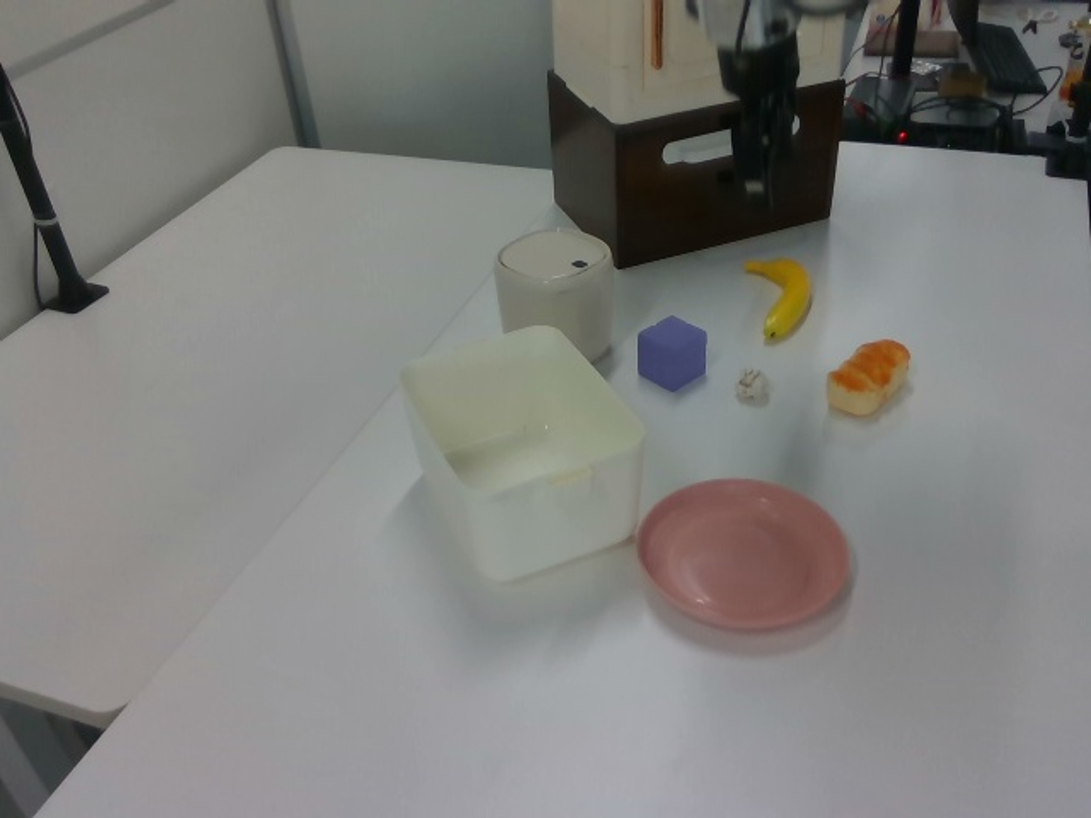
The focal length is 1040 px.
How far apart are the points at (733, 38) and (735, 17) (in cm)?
2.0
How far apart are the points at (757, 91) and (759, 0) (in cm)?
8.9
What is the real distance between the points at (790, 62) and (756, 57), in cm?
3.8
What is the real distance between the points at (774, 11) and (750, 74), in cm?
6.3
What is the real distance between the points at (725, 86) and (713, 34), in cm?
5.6
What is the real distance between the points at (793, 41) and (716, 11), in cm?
8.4
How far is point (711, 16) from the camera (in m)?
0.953
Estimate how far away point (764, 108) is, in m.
1.002
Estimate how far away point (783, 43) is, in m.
0.966
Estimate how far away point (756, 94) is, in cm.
98.8
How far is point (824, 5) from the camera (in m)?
0.822
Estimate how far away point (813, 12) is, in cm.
83.8
